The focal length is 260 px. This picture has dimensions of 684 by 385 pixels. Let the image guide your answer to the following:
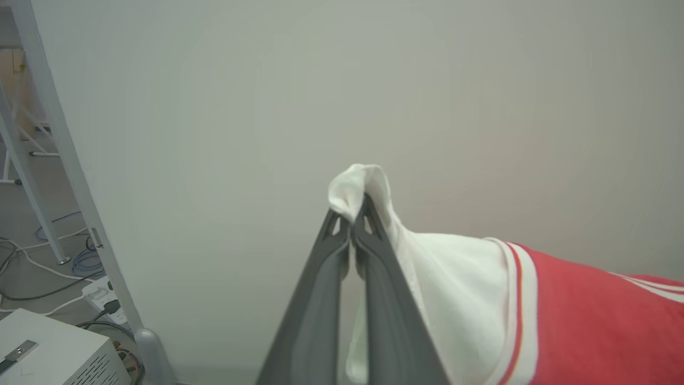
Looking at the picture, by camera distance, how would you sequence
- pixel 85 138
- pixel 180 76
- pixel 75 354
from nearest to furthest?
pixel 180 76 < pixel 85 138 < pixel 75 354

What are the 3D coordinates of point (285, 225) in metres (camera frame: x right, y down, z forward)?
(-0.069, 0.051, 0.319)

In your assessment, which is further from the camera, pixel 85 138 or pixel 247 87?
pixel 85 138

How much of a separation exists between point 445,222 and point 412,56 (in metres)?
0.186

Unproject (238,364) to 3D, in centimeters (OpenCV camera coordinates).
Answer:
(-17.4, 30.5, 43.1)

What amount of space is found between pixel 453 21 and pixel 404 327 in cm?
26.2

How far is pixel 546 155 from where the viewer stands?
0.272 m

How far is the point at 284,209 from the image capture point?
31.0 cm

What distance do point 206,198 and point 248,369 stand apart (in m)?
0.324

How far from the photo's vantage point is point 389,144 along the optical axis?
10.80 inches

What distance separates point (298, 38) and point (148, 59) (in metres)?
0.153

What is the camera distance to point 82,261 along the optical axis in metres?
0.868

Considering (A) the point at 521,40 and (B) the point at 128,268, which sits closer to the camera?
(A) the point at 521,40

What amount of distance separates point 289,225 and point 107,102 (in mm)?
239

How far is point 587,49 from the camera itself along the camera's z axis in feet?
0.761

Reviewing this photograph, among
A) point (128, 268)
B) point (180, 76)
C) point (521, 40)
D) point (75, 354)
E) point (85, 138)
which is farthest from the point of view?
point (75, 354)

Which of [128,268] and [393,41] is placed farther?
[128,268]

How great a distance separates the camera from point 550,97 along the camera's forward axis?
0.250 m

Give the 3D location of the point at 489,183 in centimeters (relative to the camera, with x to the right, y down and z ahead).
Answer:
(16.3, -0.1, 28.6)

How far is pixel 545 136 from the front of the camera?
265 mm

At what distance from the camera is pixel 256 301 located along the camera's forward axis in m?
0.373

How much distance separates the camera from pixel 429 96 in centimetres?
25.5

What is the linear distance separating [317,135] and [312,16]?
108 millimetres
